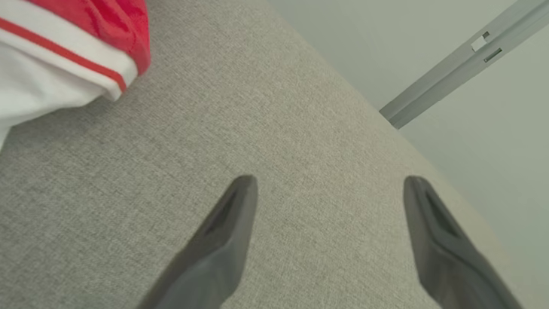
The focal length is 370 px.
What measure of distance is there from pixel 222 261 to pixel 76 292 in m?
0.099

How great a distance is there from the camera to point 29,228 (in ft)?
0.491

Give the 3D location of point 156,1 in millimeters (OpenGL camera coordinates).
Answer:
(-82, 107, -271)

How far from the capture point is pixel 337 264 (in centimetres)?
23.2

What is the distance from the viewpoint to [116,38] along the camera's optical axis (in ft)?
0.503

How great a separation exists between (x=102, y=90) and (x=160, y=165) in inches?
1.95

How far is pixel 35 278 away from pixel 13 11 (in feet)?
0.316

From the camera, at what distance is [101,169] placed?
178 millimetres

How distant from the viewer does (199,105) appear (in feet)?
0.780

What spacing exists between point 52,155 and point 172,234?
0.062m

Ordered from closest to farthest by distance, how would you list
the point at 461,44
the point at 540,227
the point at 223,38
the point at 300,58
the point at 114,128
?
the point at 114,128
the point at 223,38
the point at 300,58
the point at 461,44
the point at 540,227

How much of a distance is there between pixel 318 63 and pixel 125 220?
11.26 inches

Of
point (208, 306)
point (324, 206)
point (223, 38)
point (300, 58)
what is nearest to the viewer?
point (208, 306)

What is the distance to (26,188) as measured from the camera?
0.156m

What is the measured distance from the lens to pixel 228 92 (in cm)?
26.1

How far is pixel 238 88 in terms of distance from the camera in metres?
0.270

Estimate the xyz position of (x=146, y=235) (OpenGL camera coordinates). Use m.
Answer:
(-0.058, -0.037, -0.173)

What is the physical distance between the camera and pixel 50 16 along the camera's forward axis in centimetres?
14.4

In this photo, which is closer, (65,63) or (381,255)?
(65,63)

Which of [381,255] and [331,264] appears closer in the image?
[331,264]

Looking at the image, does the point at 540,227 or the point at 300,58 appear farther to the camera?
the point at 540,227

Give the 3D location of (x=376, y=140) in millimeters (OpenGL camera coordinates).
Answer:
(107, 15, -376)

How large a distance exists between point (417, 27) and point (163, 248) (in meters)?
0.636
